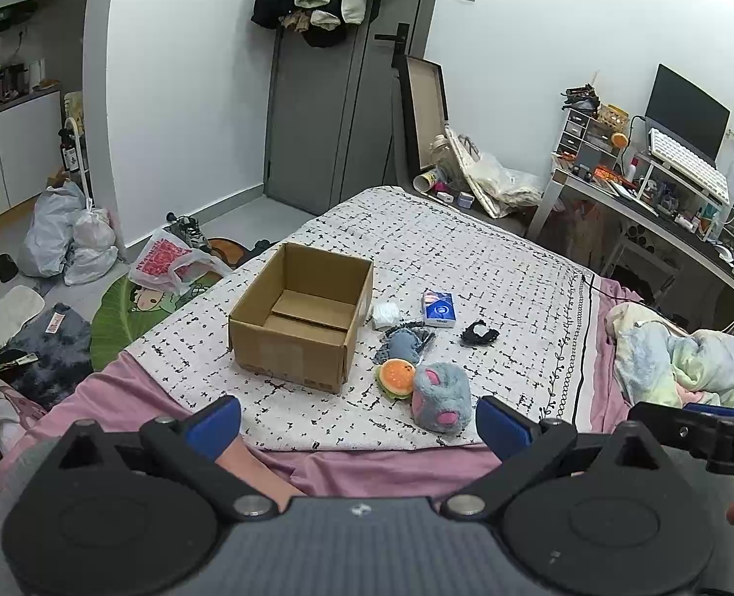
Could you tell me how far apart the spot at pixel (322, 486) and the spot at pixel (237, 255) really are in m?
They're about 1.26 m apart.
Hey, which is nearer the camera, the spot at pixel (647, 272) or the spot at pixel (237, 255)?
The spot at pixel (647, 272), I think.
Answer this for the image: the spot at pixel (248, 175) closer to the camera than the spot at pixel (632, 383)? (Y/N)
N
